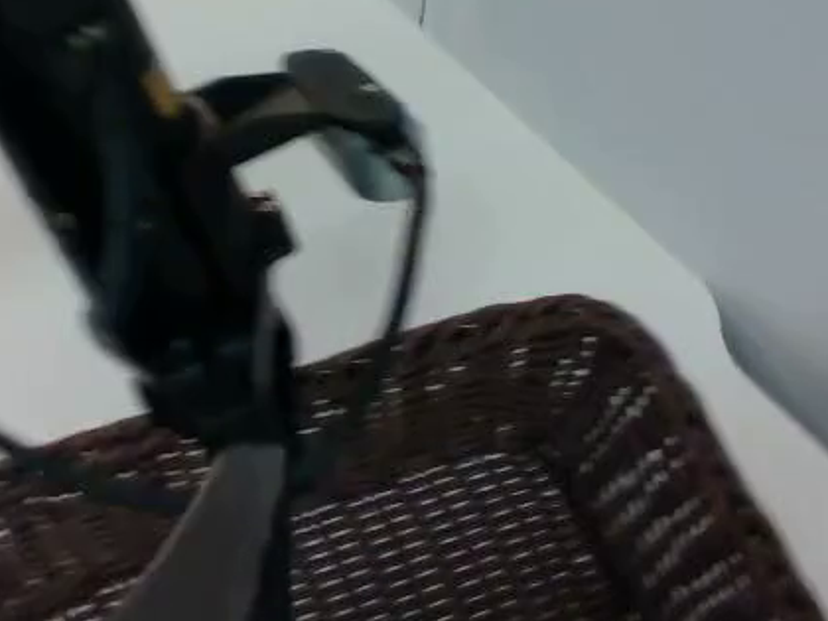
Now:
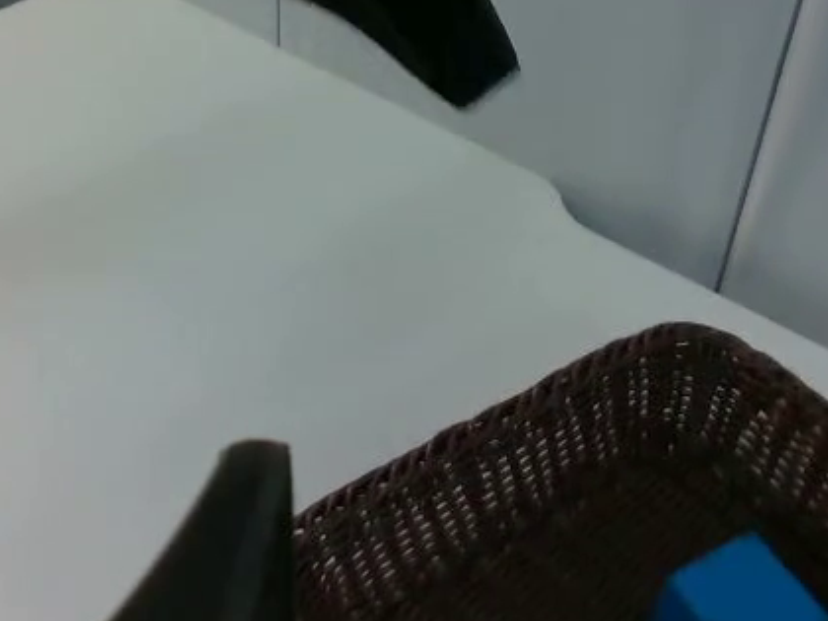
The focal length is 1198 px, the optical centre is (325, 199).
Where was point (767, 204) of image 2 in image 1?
out of view
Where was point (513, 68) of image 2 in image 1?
moved
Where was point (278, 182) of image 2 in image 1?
[383, 231]
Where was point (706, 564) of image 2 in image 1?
out of view
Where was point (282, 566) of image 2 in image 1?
on the gripper
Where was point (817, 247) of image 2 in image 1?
out of view
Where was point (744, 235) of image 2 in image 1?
out of view
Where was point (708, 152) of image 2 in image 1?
out of view
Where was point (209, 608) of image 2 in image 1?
on the gripper
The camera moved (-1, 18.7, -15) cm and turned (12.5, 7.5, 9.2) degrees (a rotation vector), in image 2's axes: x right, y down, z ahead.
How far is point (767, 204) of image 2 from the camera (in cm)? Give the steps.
In image 1: out of view, so can't triangulate
Estimated depth ≈ 73.0 cm
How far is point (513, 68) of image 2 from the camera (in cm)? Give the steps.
In image 1: it moved, so can't triangulate
Estimated depth ≈ 32.6 cm
